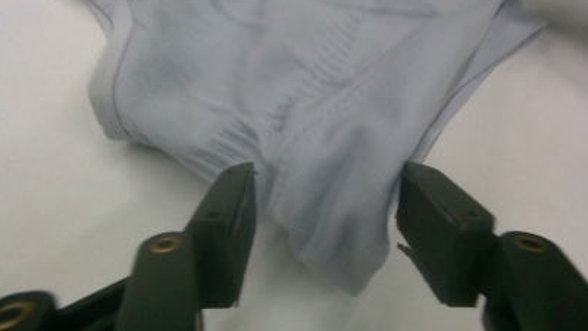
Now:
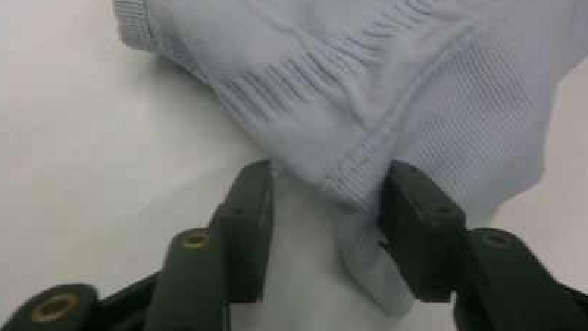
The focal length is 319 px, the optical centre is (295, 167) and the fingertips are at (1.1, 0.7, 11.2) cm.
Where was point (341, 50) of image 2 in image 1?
[262, 123]
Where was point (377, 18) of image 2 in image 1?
[290, 93]
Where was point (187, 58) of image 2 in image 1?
[151, 143]
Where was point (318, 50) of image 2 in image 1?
[246, 120]
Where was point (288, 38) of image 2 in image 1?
[224, 115]
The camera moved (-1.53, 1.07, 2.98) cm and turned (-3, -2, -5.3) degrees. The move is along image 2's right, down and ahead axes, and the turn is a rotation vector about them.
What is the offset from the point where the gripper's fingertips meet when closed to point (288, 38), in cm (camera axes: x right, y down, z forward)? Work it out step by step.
In image 1: (224, 115)
Lens distortion: small
Corrected for the turn = (224, 115) rotated by (3, 2, 5.3) degrees = (241, 92)
Disparity in y = 92 − 38 = 54 px
Pixels from centre = 92 − 167 = -75 px
Depth = (focal length × move down − pixels from centre × move ahead) / disparity = (319 × 1.07 − (-75) × 2.98) / 54 = (341.33 − (-223.5)) / 54 = 564.83 / 54 = 10.5 cm
Right of the camera = (x − centre x) × depth / focal length = (288 − 295) × 10.5 / 319 = -0.2 cm
Down from the camera = (y − centre y) × depth / focal length = (38 − 167) × 10.5 / 319 = -4.2 cm
From the fingertips = (right, down, depth) − fingertips = (-0.2, -4.2, 10.5) − (1.1, 0.7, 11.2) = (-1.3, -4.9, -0.7) cm
Between the fingers? no
